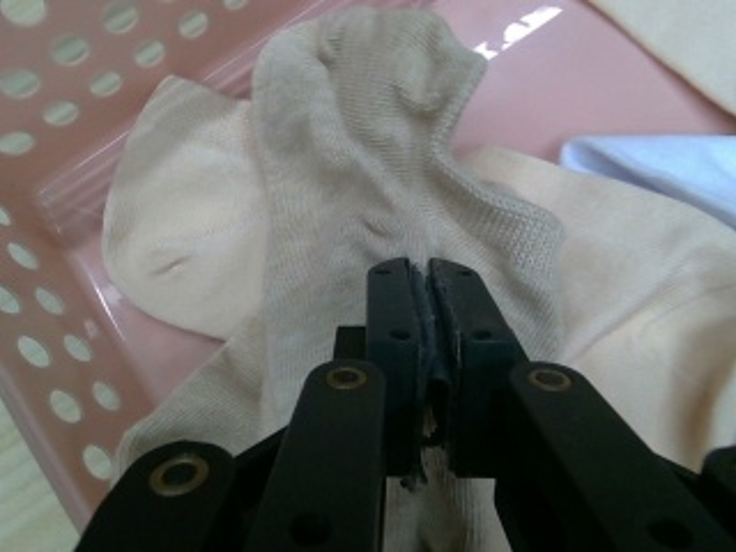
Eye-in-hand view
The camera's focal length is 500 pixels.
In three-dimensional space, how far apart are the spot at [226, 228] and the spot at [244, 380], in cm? The vector from the spot at [226, 228] to the spot at [244, 380] has a length of 4.9 centimetres.
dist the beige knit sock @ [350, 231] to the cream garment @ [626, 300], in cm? The Euclidean distance from the beige knit sock @ [350, 231] to the cream garment @ [626, 300] measures 6.9 centimetres.
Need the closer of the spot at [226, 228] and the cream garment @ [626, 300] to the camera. Between the cream garment @ [626, 300] and the spot at [226, 228], the nearer to the camera turns out to be the cream garment @ [626, 300].
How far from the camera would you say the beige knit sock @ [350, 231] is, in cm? The distance between the lens and the beige knit sock @ [350, 231] is 11.6 centimetres.
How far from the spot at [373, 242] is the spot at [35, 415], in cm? The estimated distance from the spot at [373, 242] to the spot at [35, 415] is 8.1 centimetres.
